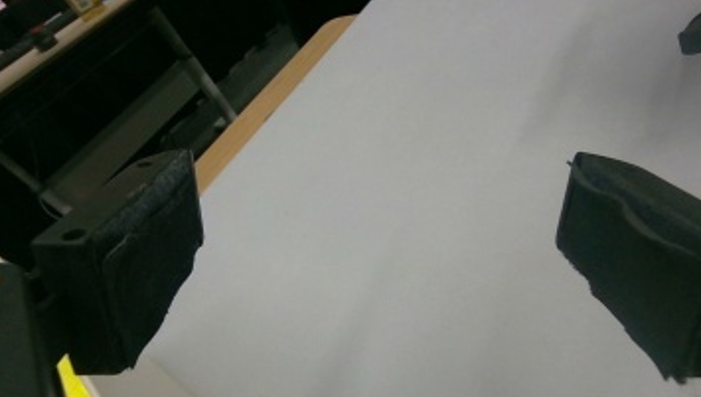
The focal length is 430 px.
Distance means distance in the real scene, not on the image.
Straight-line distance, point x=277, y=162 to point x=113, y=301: 37.6 centimeters.
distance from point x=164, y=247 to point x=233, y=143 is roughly 48.4 centimeters
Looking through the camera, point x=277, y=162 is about 43.8 centimeters away.
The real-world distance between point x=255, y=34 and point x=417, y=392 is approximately 238.7 centimeters.
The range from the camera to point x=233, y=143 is 54.7 centimeters.
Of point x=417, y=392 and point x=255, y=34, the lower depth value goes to point x=417, y=392.
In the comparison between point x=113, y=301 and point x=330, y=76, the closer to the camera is point x=113, y=301.
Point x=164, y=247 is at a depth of 8.3 centimeters.
